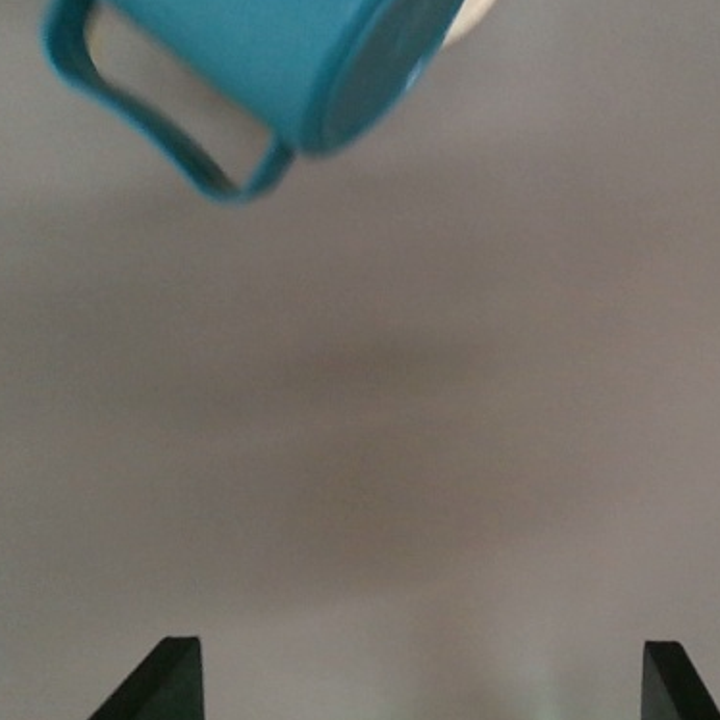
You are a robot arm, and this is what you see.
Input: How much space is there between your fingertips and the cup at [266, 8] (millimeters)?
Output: Approx. 161 millimeters
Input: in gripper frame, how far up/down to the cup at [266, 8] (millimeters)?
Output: Up 151 millimeters
